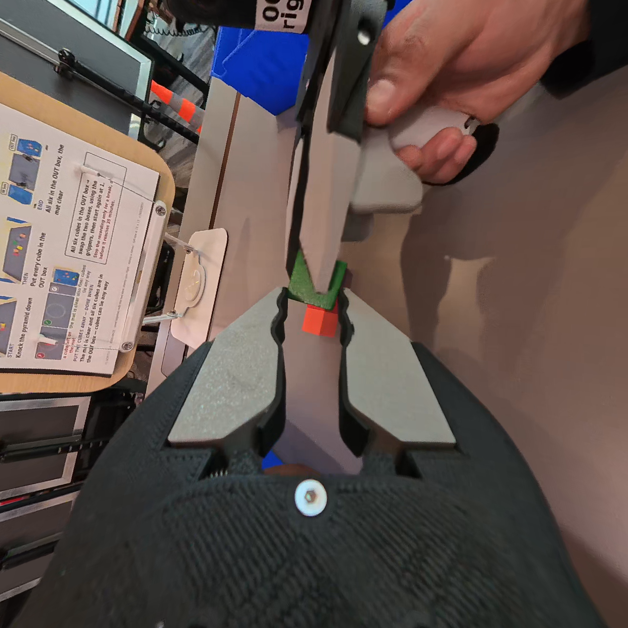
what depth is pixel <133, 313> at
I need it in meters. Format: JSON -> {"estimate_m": 0.356}
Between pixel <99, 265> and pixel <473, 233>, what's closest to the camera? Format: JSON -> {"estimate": "pixel <473, 233>"}
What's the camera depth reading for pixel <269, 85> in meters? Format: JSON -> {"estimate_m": 0.357}
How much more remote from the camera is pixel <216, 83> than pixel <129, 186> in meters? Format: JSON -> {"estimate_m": 0.272}
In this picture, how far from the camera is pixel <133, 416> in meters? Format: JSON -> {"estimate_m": 0.068}
